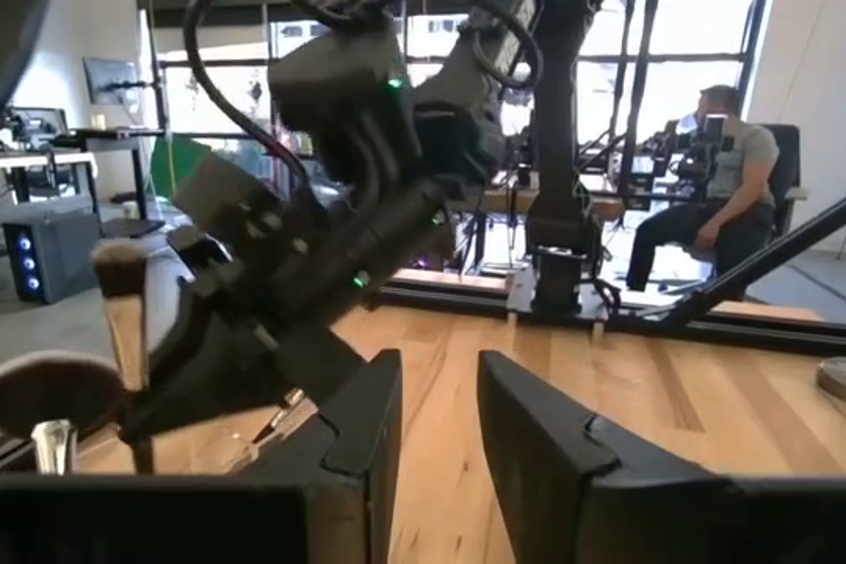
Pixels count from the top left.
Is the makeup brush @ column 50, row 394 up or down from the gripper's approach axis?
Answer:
Down.
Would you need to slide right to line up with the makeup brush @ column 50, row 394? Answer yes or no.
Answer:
No.
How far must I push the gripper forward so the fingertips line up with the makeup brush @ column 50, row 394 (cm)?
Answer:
12.6 centimetres.
